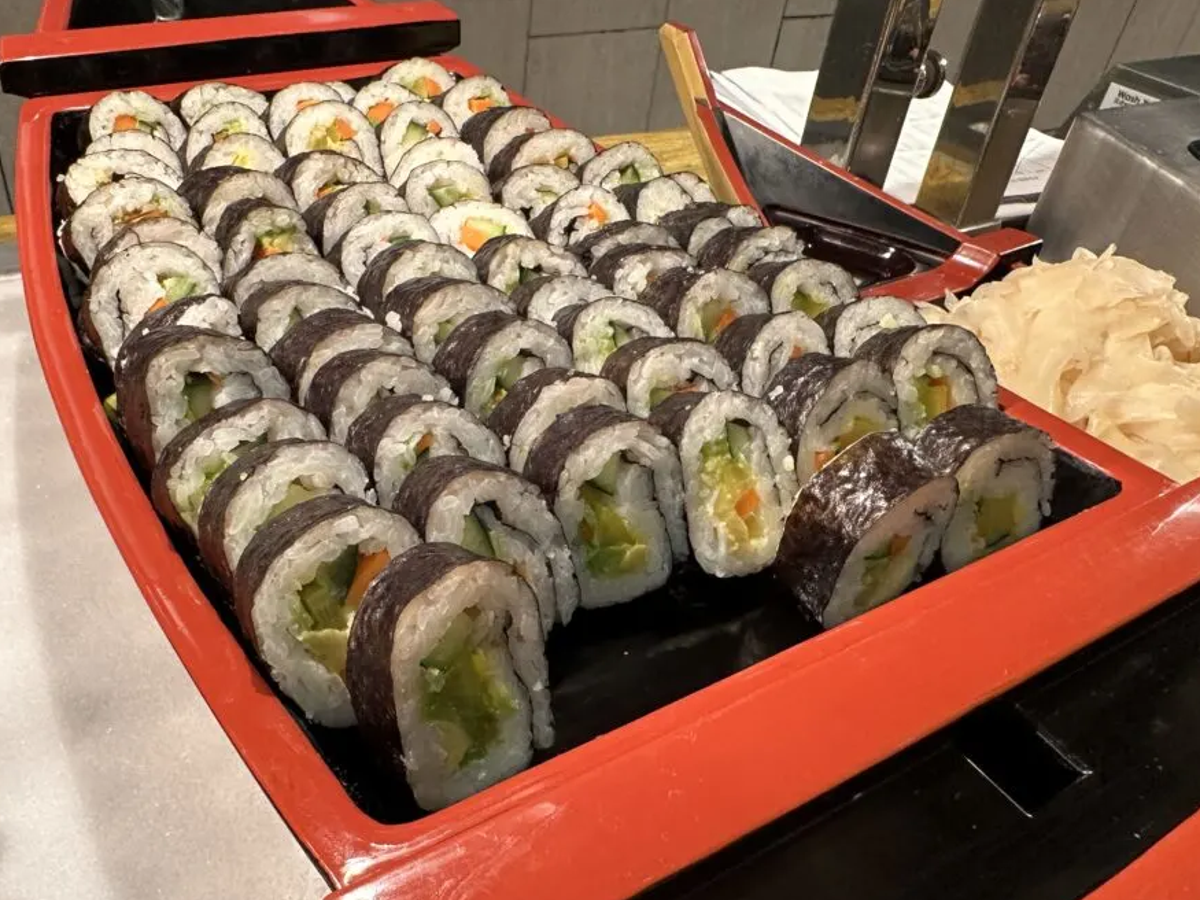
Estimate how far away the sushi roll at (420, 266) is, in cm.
32.3
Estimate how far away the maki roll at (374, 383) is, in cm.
27.6
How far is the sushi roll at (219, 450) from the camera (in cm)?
25.9
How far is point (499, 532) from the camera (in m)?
0.241
